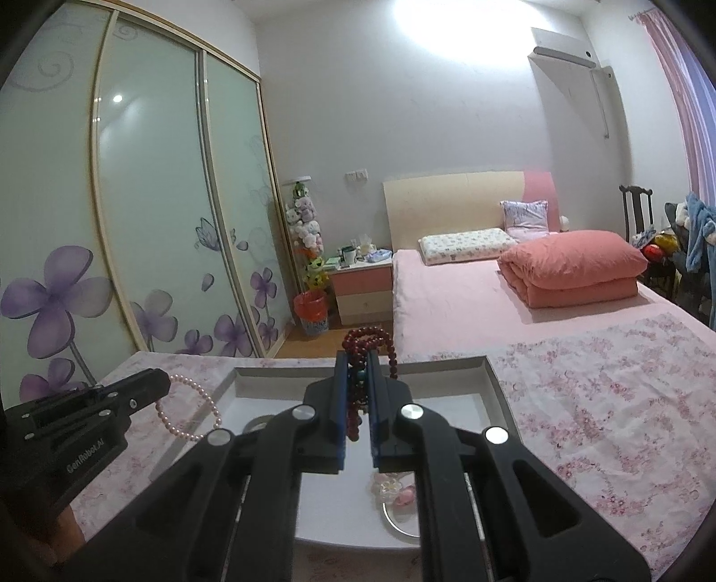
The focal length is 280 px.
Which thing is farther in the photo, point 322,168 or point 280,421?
point 322,168

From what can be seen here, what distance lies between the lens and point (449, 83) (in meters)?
1.67

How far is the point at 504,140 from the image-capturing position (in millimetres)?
1762

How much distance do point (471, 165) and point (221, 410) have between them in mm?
2243

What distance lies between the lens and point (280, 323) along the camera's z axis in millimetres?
2058

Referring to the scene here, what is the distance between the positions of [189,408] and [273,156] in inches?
88.61

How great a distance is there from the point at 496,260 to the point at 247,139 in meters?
1.94

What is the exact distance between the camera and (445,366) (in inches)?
11.50

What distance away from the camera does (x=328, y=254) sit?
229.5 cm

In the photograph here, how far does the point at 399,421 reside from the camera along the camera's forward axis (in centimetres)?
7.5

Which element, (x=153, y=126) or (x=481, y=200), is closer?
(x=153, y=126)

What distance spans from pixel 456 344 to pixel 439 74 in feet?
6.99

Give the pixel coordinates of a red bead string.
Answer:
(365, 338)

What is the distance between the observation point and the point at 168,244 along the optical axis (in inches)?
40.92

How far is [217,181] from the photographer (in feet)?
4.43

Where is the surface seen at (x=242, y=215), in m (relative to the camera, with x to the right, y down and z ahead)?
(-0.751, -0.504, 1.657)

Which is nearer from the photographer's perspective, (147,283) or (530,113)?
(147,283)

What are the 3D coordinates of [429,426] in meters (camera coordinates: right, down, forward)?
(0.021, 0.038, 0.070)
